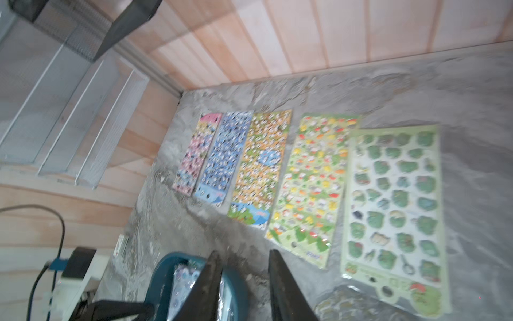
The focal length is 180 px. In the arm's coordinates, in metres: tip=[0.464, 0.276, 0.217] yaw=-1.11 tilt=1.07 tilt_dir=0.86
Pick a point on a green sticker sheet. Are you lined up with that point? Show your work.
Green sticker sheet: pixel (394, 234)
Going straight down, the gripper lands at: (333, 260)
Gap right in the picture ≈ 0.074 m
Gap up in the picture ≈ 0.027 m
Picture right, in the arm's axes = (cos(yaw), sin(yaw)) = (cos(-1.11), sin(-1.11)) = (0.445, -0.896)
Picture up, in the arm's axes = (-sin(yaw), cos(yaw)) = (0.896, 0.445)
Move = gap right × picture right + gap up × picture up = 0.074 × (0.445, -0.896) + 0.027 × (0.896, 0.445) = (0.057, -0.054) m
Goal = tip + move = (0.464, 0.276) + (0.057, -0.054) = (0.521, 0.222) m
Distance to move = √(0.057² + (-0.054)²) = 0.079 m
Lined up (within 0.02 m)? 0.079 ≥ 0.02, so no
